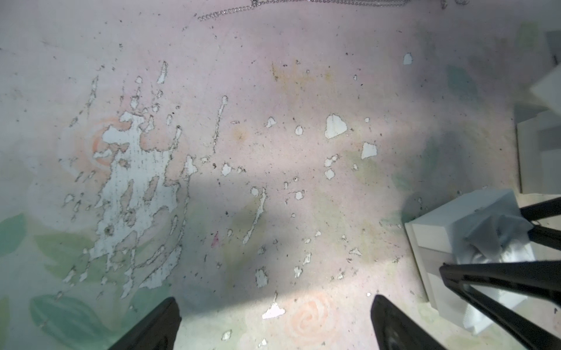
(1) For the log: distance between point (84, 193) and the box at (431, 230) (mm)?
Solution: 230 mm.
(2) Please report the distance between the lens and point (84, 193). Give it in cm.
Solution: 12.0 cm.
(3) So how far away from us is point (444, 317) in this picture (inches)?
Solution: 5.8 in.
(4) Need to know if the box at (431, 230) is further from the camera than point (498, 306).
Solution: Yes.
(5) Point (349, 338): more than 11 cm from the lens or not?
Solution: Yes.
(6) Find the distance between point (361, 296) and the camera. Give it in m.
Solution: 0.152 m.
